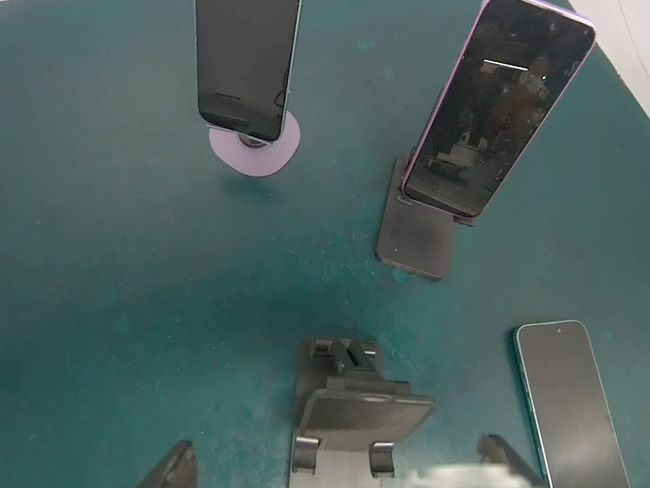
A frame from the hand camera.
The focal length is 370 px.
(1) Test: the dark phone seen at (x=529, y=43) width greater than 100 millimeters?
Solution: No.
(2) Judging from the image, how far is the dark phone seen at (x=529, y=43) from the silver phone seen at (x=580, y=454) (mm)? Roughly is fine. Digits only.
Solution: 302
